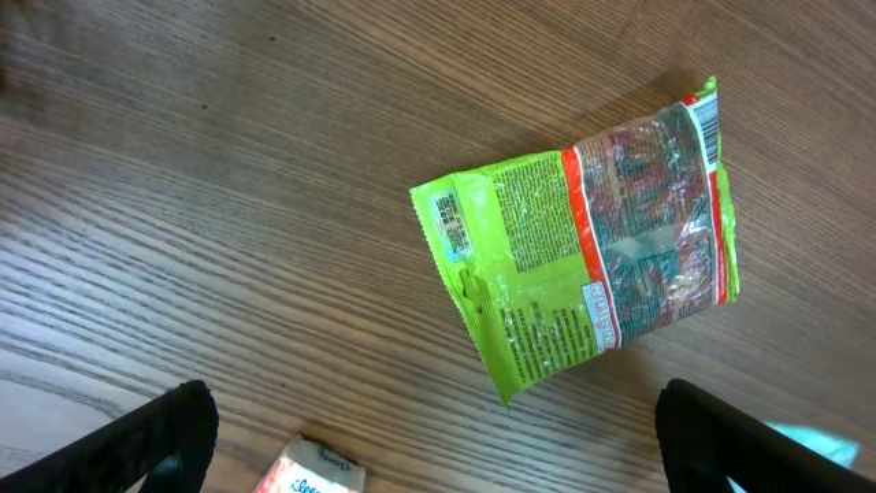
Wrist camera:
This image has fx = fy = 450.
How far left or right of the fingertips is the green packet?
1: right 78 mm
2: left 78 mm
1: right 78 mm
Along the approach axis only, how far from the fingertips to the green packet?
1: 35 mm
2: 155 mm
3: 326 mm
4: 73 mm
2: 155 mm
